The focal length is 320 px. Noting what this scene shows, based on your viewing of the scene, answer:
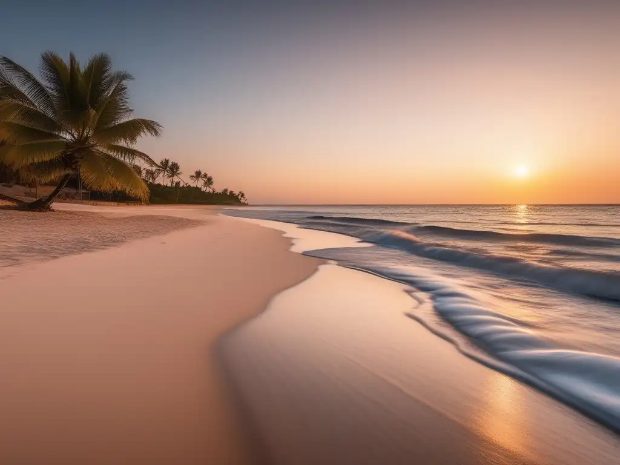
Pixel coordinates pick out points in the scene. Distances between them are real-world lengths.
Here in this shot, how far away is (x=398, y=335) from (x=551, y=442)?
4.82 feet

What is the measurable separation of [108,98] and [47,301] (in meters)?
16.6

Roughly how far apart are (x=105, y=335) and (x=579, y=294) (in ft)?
21.0

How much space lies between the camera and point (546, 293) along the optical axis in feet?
16.4

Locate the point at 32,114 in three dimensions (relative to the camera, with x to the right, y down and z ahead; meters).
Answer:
(-13.13, -5.60, 15.18)

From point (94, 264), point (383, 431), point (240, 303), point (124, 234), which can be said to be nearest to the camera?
point (383, 431)

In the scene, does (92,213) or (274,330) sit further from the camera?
(92,213)

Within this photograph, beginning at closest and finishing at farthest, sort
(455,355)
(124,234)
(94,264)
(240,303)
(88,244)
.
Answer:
(455,355) < (240,303) < (94,264) < (88,244) < (124,234)

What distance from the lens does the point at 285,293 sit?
439 centimetres

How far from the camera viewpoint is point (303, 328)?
123 inches

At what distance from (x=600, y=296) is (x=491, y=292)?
1698 millimetres

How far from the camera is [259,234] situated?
13.2m

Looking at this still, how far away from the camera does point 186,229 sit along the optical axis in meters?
13.9

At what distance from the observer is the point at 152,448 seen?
1.42 metres

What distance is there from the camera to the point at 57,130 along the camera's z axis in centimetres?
1584

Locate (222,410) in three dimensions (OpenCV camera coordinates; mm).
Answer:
(-473, 964, 1734)

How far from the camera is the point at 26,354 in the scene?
86.8 inches

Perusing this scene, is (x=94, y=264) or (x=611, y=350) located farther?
(x=94, y=264)

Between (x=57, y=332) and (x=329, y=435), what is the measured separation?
2.38 m

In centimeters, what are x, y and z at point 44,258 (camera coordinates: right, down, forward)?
(-467, 46, 564)

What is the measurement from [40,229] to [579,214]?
5566cm

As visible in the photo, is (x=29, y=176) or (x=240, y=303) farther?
(x=29, y=176)

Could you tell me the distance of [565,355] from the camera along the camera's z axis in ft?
8.58
